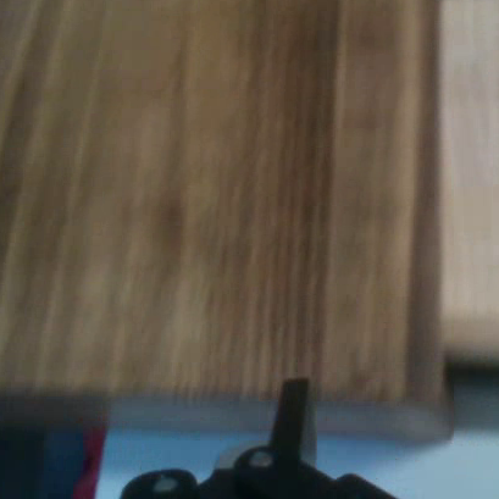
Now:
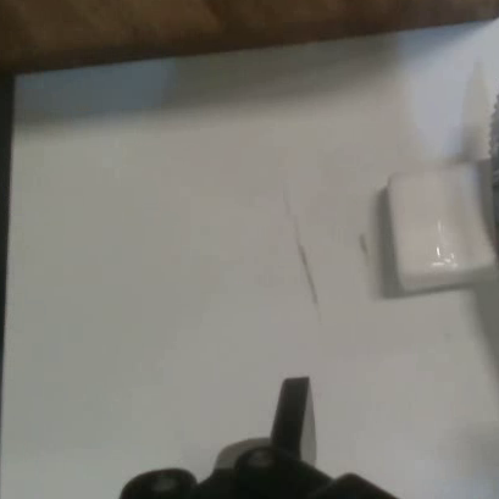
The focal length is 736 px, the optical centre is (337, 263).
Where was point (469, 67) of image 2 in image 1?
[426, 483]
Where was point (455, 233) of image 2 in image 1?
out of view
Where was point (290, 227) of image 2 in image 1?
out of view
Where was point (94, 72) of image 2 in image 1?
[161, 443]
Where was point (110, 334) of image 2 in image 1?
out of view
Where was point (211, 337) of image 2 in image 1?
out of view
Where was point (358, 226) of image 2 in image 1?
out of view
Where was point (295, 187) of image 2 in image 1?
out of view
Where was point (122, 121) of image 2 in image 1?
hidden
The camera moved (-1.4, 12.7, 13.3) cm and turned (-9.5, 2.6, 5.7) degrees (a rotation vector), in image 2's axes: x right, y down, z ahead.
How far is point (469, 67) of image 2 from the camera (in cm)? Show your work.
In image 1: (426, 483)
Lens distortion: small
With the camera's turn undone = (426, 483) rotated by (9.5, -2.6, -5.7) degrees = (404, 347)
Disparity in y = 347 - 67 = 280 px
Pixels from centre = 347 - 263 = 84 px
Depth = (focal length * move down - pixels from centre * move ahead) / disparity = (736 * 12.7 - 84 * 13.3) / 280 = (9347.2 - 1117.2) / 280 = 8230 / 280 = 29.4 cm
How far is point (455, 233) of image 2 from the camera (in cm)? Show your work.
In image 1: out of view, so can't triangulate
Depth by eye ~ 26.4 cm
